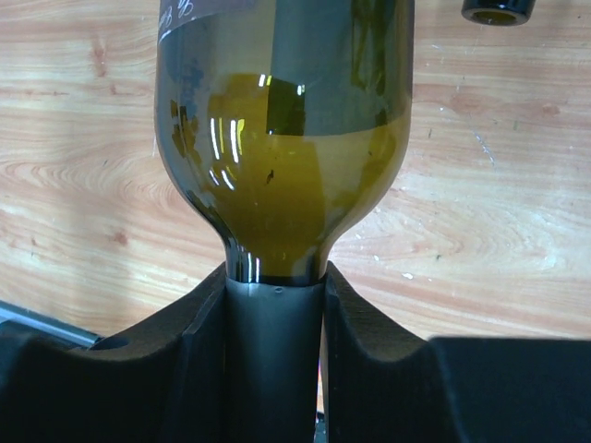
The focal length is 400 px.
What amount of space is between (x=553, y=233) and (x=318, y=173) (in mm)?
227

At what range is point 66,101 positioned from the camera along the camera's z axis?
388 mm

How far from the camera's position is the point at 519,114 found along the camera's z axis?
249mm

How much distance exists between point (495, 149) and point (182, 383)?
25.0cm

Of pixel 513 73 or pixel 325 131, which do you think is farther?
pixel 513 73

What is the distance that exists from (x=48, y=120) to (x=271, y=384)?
1.345ft

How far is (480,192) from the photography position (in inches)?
10.45

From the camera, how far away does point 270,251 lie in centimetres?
10.5

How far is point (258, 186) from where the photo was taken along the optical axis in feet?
0.312

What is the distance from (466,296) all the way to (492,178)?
0.084 metres

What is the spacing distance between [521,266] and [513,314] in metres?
0.035

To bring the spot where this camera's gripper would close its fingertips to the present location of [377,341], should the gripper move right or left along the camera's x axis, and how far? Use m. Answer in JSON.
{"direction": "right", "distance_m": 0.022}

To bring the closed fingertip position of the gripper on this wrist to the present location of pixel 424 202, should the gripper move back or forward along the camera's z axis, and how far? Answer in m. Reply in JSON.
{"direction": "forward", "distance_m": 0.131}

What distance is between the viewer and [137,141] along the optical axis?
36.4 centimetres

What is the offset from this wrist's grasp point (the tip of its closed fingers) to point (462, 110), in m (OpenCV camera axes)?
(0.117, -0.092, 0.111)

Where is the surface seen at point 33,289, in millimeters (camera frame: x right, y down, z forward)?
(-305, 79, 458)

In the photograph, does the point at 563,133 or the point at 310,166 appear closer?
the point at 310,166

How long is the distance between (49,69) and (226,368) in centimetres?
40.3

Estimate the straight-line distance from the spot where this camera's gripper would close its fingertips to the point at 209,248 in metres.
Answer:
0.219

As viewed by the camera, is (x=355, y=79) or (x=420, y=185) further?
(x=420, y=185)

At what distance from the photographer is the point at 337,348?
8.8cm

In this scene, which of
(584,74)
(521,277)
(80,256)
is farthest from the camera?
(80,256)

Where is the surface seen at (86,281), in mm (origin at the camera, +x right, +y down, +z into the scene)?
(-224, 64, 422)

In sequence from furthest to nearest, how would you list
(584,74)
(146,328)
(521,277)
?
(521,277) → (584,74) → (146,328)

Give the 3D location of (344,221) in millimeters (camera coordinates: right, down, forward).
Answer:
(13, 0, 105)

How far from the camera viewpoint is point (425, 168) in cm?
27.6

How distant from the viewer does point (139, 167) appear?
1.208ft
